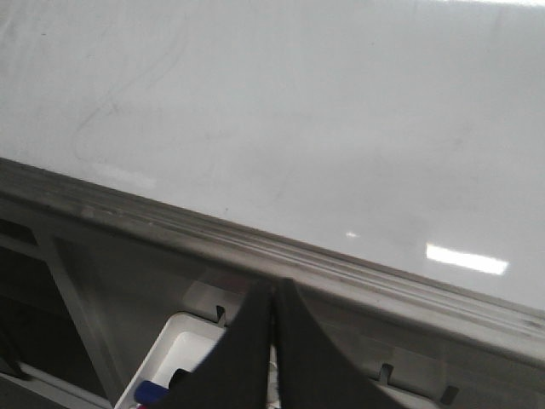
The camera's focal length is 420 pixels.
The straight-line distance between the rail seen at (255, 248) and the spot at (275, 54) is 9.6 cm.
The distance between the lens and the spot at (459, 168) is 18.8 cm.
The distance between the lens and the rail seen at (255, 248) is 20.5 cm.
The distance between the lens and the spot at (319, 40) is 20.1 cm.
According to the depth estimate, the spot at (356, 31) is 19.6 cm from the camera.
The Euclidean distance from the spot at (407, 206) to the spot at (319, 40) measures 8.9 cm.
